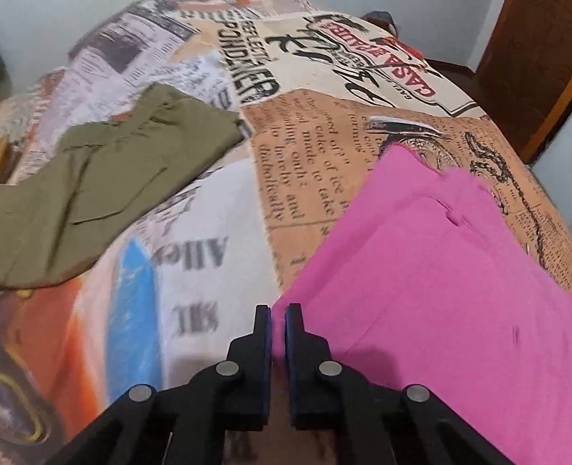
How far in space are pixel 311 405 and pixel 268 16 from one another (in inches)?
23.35

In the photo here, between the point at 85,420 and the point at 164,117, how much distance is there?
30.5 cm

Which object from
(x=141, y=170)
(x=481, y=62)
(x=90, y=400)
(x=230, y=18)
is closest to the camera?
(x=90, y=400)

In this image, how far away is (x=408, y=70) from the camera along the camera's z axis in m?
0.35

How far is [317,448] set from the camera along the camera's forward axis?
0.281ft

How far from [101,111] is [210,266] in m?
0.35

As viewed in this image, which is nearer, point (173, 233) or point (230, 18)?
point (173, 233)

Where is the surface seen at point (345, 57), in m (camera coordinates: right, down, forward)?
(0.092, -0.269, 0.366)

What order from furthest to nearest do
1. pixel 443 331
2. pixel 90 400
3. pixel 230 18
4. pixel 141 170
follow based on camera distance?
pixel 230 18, pixel 141 170, pixel 90 400, pixel 443 331

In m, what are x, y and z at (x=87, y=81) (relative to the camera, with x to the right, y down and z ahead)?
(-0.325, -0.255, 0.329)

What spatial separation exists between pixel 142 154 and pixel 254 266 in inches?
8.18

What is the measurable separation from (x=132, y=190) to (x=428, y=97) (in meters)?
0.39

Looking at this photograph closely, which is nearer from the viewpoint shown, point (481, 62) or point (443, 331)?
point (443, 331)

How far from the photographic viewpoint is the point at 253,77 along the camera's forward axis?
268 mm

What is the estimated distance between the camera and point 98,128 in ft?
0.93

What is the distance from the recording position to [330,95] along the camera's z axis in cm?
26.0

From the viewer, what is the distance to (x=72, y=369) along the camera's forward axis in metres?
0.14

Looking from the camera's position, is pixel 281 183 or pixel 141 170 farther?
pixel 141 170

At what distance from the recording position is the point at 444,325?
0.11 metres

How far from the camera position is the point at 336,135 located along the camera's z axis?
0.20 meters

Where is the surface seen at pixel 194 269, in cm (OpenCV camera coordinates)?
(-4.7, 1.9, 14.0)

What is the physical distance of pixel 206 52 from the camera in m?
0.36

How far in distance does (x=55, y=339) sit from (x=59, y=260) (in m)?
0.08
